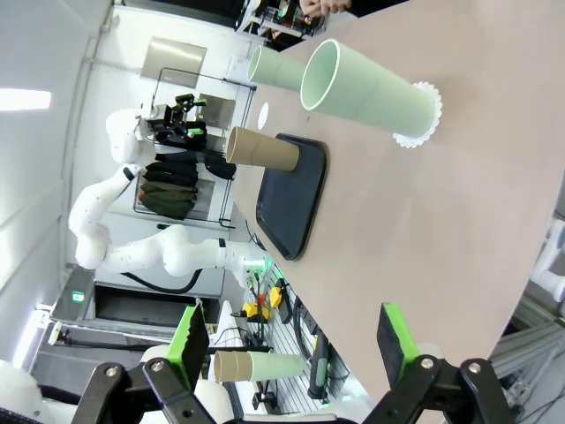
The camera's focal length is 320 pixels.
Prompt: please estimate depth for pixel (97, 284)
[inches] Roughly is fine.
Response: 173 in

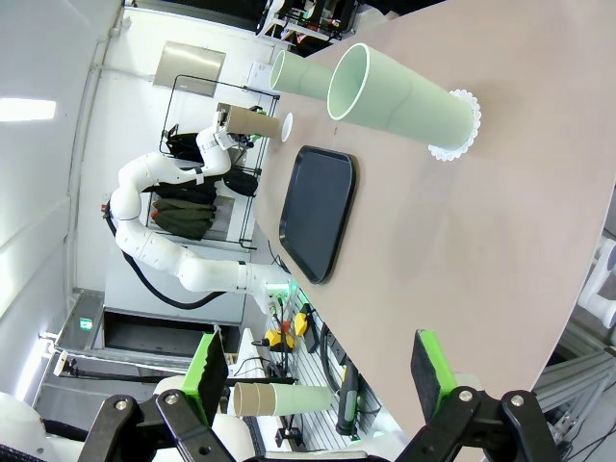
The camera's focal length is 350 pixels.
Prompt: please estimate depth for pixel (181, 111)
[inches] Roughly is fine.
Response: 160 in

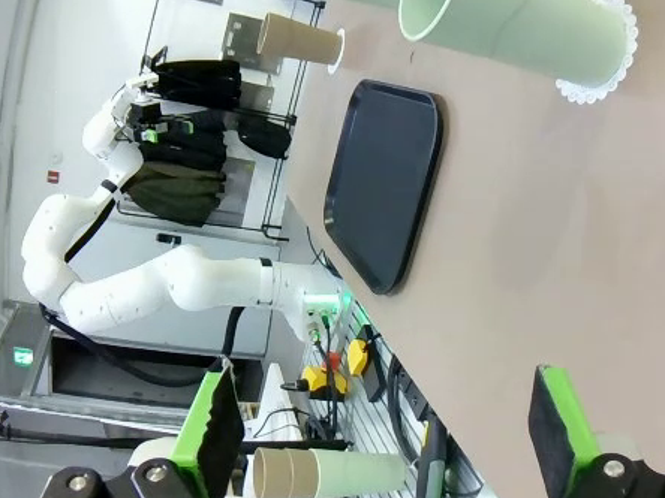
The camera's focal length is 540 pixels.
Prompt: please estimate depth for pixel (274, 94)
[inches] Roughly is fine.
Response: 178 in

